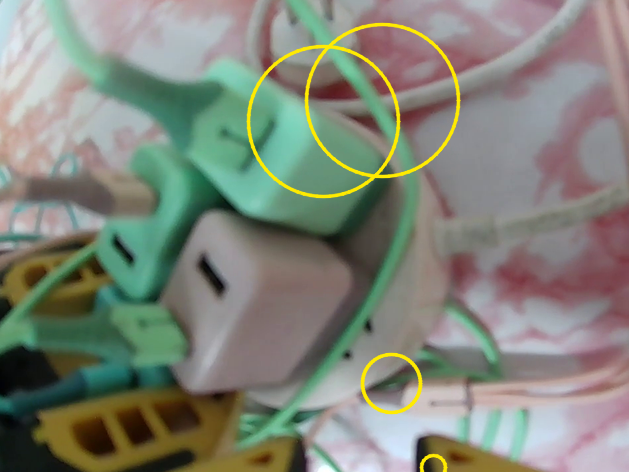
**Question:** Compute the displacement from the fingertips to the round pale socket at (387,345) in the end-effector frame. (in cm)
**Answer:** right 0.5cm, up 0.7cm, forward 3.3cm

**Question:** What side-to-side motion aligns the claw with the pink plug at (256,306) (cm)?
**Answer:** left 2.3cm

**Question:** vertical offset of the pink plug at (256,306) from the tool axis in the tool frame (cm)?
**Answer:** up 3.3cm

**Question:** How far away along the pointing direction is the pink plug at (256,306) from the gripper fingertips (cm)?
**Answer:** 1.5cm

